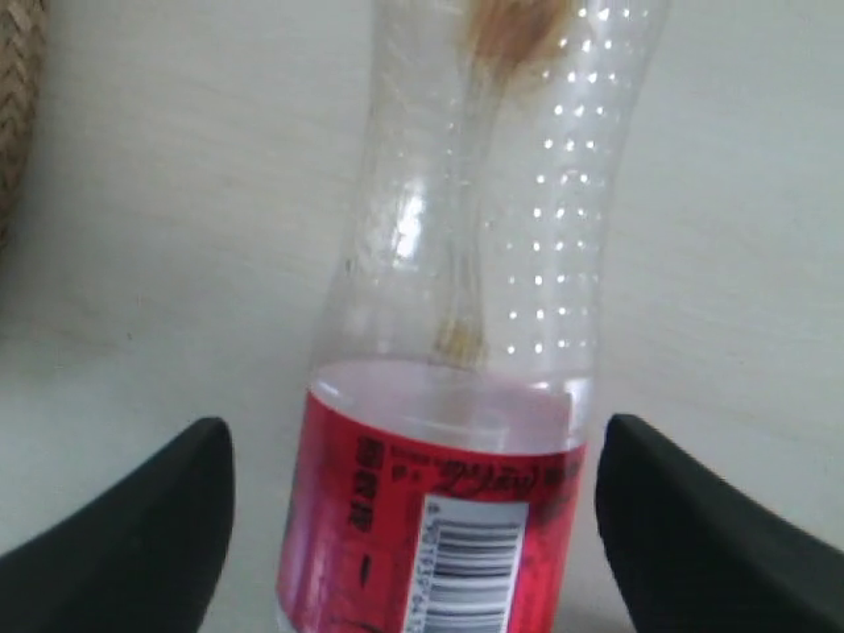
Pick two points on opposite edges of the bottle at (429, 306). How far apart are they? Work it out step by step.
True span ≈ 7.2 cm
Edge pixels: (331, 289), (596, 336)
Span in the image = √((596 − 331)² + (336 − 289)²) = 269 px
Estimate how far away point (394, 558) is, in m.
0.118
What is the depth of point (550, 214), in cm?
16.8
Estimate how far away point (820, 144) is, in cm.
15.7
